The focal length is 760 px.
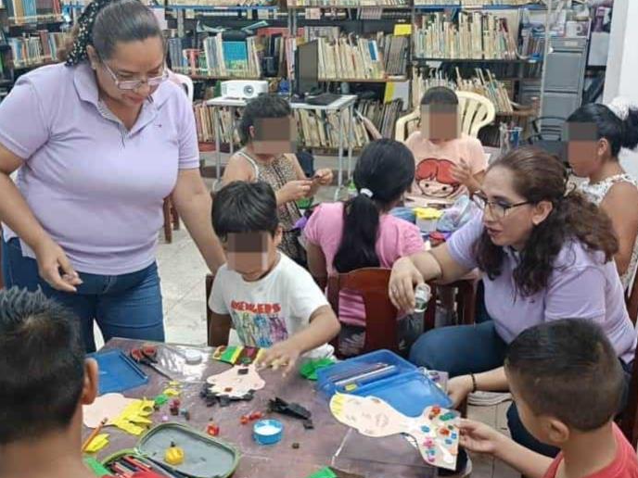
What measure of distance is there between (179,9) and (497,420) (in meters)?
4.88

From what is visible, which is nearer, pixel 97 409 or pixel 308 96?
pixel 97 409

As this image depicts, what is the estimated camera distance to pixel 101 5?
1837 mm

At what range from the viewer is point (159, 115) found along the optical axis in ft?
6.56

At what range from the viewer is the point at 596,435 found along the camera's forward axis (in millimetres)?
1312

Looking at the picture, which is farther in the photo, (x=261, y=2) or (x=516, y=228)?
(x=261, y=2)

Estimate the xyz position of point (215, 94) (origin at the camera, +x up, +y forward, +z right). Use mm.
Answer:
(1274, 6601, -909)

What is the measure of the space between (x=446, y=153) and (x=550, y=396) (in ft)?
7.97

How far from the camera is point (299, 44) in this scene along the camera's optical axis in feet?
20.2

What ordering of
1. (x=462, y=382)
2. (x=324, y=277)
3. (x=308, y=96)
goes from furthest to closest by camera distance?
(x=308, y=96)
(x=324, y=277)
(x=462, y=382)

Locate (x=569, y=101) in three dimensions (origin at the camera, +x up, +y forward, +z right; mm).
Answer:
(1025, 5671, 1862)

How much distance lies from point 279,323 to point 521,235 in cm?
70

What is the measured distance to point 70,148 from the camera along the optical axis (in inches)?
73.4

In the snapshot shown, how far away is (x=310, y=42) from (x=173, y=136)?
4.31 meters

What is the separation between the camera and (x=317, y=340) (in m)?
1.85

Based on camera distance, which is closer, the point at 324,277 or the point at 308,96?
the point at 324,277

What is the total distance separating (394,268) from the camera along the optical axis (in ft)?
7.12

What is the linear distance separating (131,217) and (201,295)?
88.9 inches

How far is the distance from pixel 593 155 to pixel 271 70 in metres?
4.15

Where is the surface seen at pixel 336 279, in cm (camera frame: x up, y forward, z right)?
(-12, 224, 5)

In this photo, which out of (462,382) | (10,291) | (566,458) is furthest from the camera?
(462,382)

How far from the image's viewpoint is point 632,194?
2.67 m

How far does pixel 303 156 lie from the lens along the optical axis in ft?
15.3
